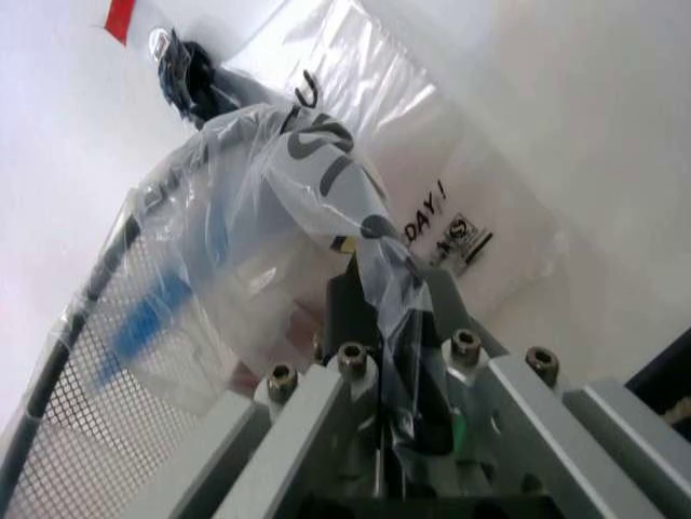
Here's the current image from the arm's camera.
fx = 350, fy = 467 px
Looking at this photo, what's the depth of the spot at pixel (685, 250)?
[A] 19.7 cm
[B] 35.6 cm

B

Find the distance between the bag near (248, 215) and the camera.
[A] 9.1 cm
[B] 5.3 cm
[C] 15.4 cm

C

What depth would a depth sensor at the camera report for the spot at pixel (536, 302)?
[A] 39.5 cm
[B] 164.9 cm
[C] 80.8 cm
[D] 19.4 cm

A

